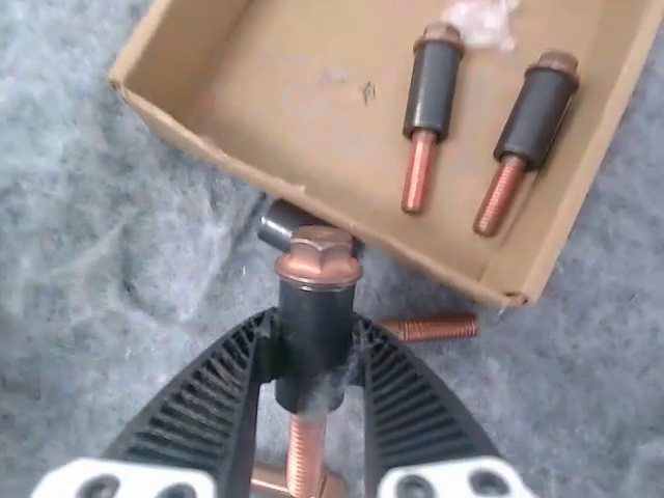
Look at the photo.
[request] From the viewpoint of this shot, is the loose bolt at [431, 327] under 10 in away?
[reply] yes
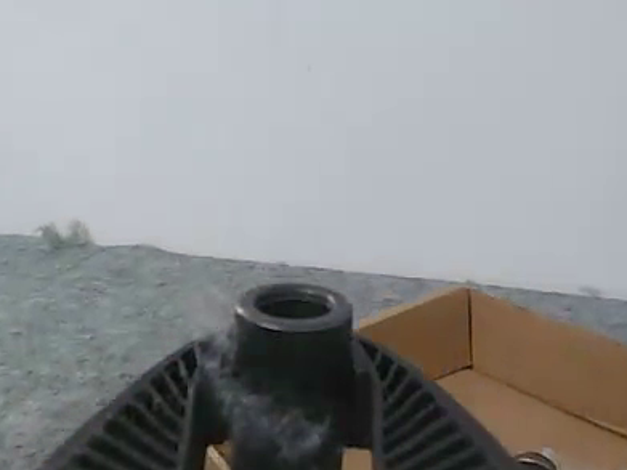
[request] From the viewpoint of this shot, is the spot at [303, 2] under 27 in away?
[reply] yes
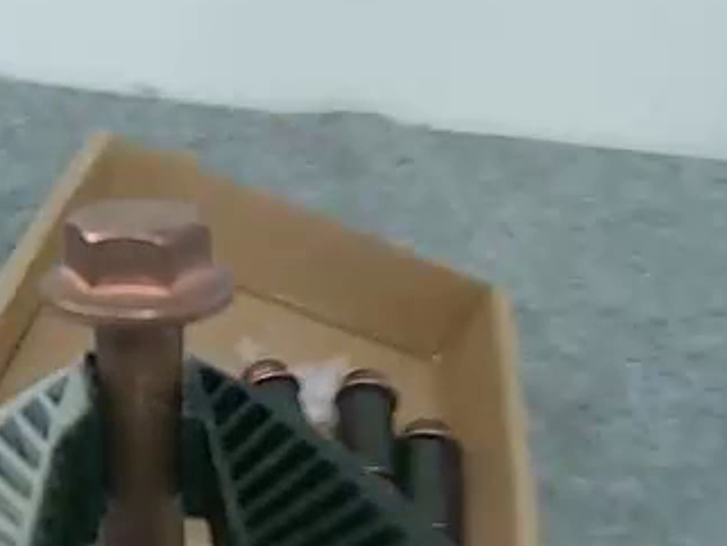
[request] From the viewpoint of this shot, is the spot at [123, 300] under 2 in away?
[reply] no
